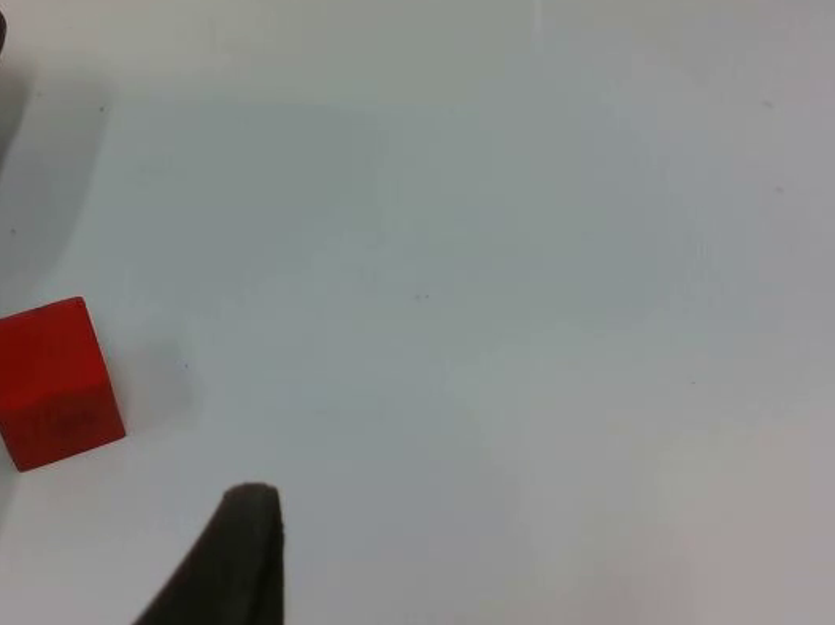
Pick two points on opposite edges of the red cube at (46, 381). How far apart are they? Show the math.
Real size ≈ 6.6 cm
Edge pixels: (25, 312), (69, 456)
Size in the image = √((69 - 25)² + (456 - 312)²) = 151 px
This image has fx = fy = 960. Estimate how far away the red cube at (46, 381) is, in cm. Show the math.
Depth = focal length · real size / size in the image = 960 · 6.6 / 151 = 42.0 cm
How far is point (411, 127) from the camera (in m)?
0.57
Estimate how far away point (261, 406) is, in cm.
44.7
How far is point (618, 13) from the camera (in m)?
0.65
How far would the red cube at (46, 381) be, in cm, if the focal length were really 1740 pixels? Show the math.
Depth = focal length · real size / size in the image = 1740 · 6.6 / 151 = 76.1 cm
